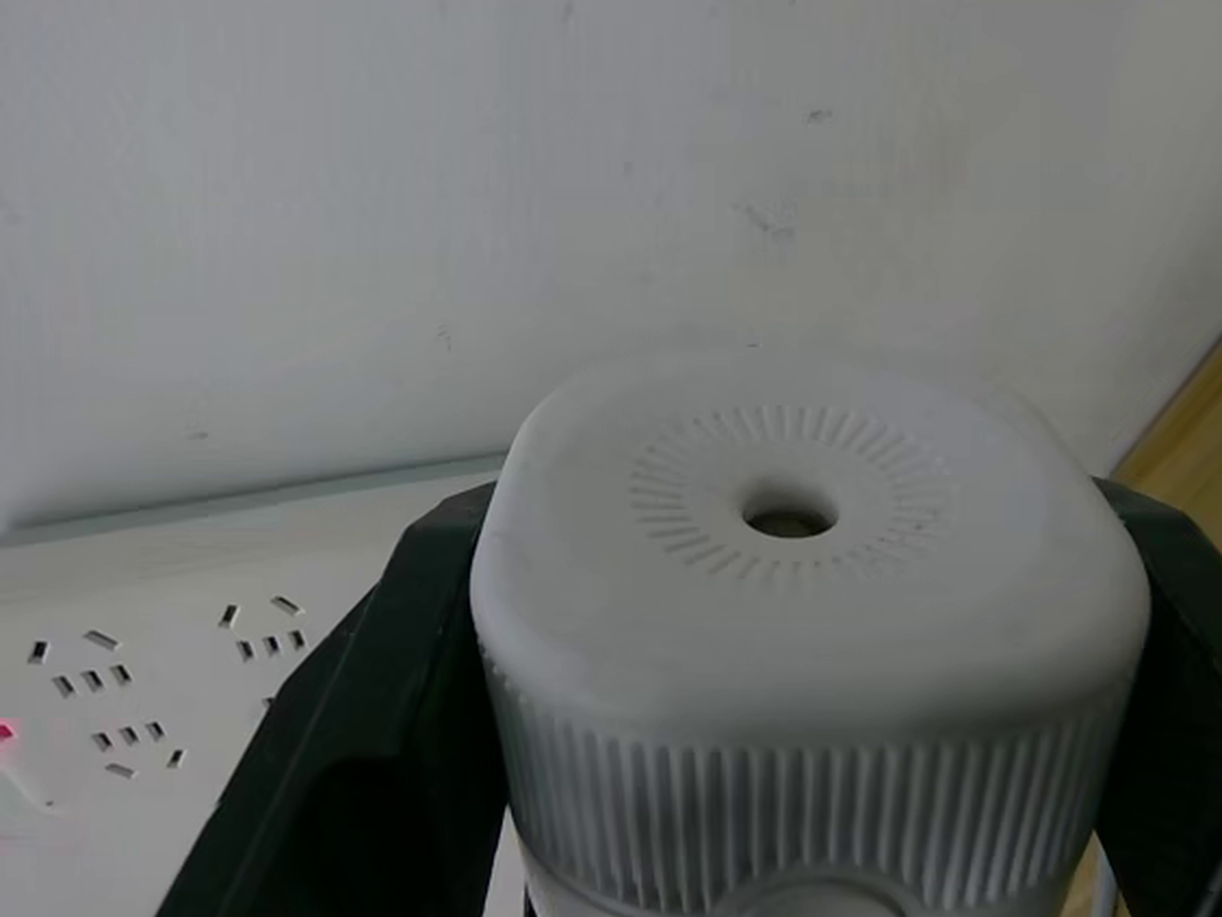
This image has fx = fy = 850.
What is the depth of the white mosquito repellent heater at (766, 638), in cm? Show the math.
Real size ≈ 5.0 cm
Edges: (479, 638), (1142, 638)
Apparent size = 1142 − 479 = 663 px
Depth = focal length × real size ÷ apparent size = 850 × 5.0 ÷ 663 = 6.4 cm
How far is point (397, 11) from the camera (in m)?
0.172
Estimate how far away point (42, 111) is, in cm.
16.5
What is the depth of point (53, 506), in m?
0.214
